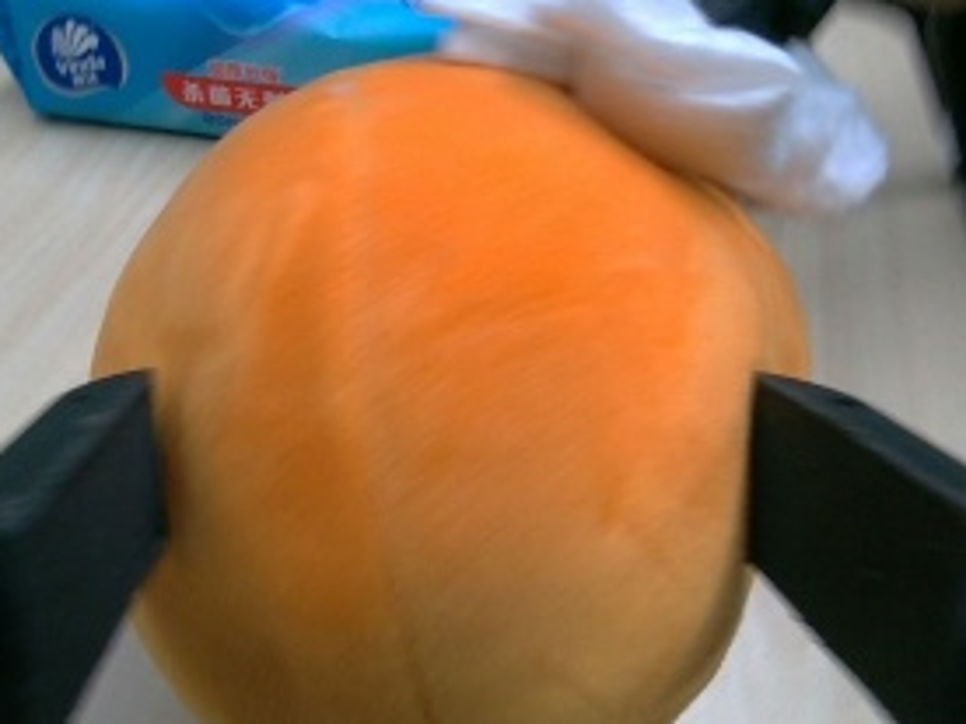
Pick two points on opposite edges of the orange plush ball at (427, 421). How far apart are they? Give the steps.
Actual size ~ 6.7 cm
Opposite edges: (162, 421), (747, 421)
Size in pixels = 747 - 162 = 585 px
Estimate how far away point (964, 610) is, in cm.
6.3
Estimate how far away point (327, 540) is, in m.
0.08
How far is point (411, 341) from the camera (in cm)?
7.9
